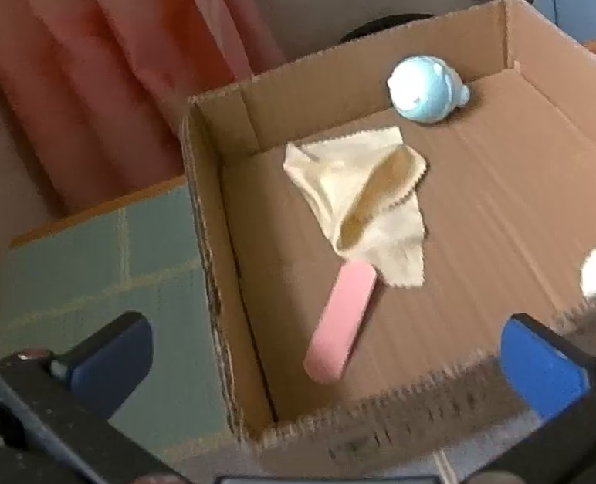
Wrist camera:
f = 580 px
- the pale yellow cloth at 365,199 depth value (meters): 0.34
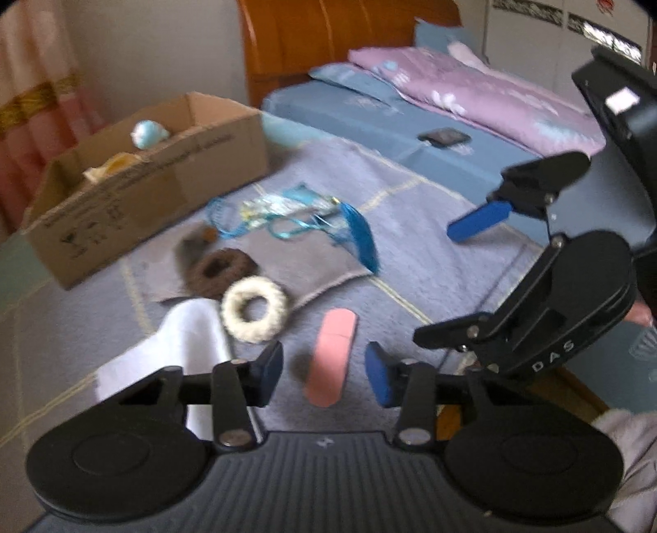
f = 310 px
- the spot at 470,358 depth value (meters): 0.17
